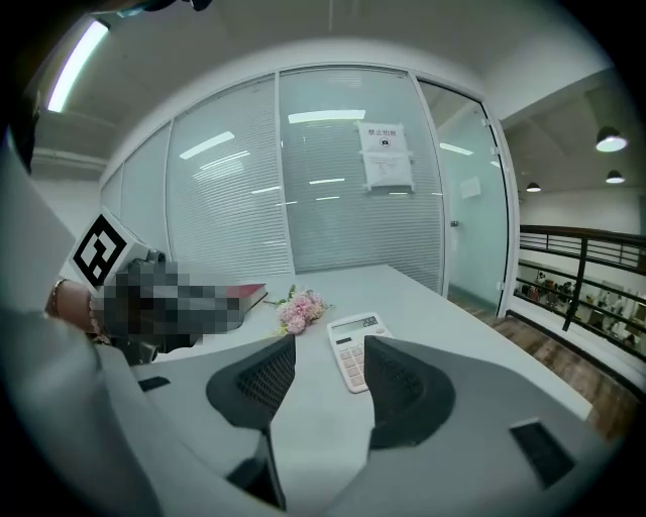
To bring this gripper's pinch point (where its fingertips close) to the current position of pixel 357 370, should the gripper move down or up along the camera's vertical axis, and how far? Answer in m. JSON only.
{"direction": "down", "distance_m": 0.128}

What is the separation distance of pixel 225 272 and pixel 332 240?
828 millimetres

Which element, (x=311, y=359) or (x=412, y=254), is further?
(x=412, y=254)

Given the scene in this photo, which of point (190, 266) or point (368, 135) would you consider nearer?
point (368, 135)

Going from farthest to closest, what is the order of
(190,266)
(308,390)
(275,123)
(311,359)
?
(190,266), (275,123), (311,359), (308,390)

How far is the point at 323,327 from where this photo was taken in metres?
0.383

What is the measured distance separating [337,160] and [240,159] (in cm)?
68.7

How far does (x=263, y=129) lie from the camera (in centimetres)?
85.4

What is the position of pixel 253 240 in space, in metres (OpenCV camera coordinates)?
(-0.495, -0.133, 0.990)

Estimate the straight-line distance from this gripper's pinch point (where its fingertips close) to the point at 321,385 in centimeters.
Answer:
18.9

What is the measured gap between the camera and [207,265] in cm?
102.2

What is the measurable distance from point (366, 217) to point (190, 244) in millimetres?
1377

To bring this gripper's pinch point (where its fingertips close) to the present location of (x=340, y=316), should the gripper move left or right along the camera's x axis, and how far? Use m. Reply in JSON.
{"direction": "right", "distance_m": 0.050}

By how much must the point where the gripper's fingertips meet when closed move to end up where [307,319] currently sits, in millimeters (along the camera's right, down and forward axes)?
(-42, 105, 283)

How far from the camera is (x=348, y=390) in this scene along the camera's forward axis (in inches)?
7.82

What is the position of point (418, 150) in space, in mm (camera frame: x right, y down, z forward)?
(674, -798, 875)

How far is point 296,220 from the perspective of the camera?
0.978 meters

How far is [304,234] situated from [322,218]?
16.0 cm

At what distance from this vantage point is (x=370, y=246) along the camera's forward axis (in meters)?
1.002

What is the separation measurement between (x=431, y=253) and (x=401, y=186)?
53.8 centimetres

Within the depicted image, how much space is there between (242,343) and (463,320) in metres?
0.567

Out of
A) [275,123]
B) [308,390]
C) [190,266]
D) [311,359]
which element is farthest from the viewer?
[190,266]

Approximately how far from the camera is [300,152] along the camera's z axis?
900 mm

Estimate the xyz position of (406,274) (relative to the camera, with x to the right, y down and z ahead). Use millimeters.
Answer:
(581, 101, 1030)

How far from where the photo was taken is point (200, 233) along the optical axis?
98.2 centimetres

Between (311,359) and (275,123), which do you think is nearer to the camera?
(311,359)

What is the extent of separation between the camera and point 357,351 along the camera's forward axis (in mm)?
253
